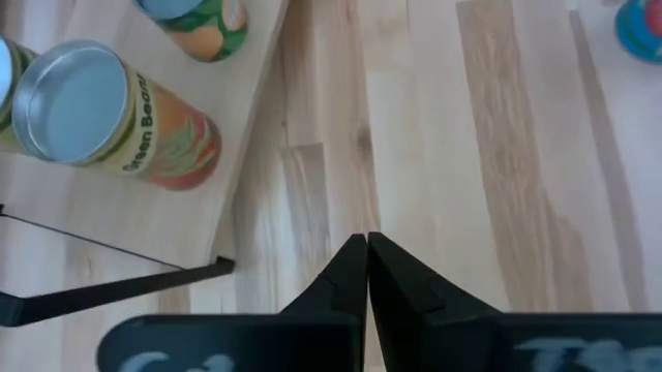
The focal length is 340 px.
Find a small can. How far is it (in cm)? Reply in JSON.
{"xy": [99, 119], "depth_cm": 16.9}
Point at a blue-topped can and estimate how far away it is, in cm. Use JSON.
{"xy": [631, 24], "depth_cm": 26.4}
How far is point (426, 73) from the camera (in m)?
0.294
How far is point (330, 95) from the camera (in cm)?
30.3
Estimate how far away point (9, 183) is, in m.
0.339
